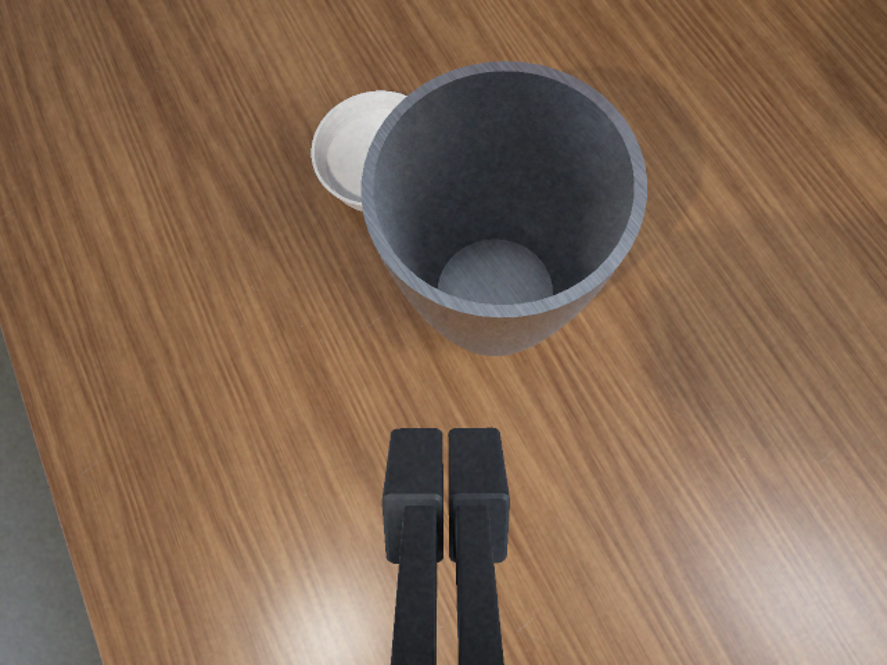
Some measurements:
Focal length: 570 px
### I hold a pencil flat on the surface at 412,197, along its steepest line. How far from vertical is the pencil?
5°

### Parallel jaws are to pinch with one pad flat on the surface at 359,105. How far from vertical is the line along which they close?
75°

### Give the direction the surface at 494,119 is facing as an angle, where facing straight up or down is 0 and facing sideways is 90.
87°

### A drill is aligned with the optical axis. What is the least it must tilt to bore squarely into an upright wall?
75°

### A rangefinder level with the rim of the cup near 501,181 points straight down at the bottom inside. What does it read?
11.4 cm

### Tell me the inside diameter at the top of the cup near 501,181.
8.7 cm

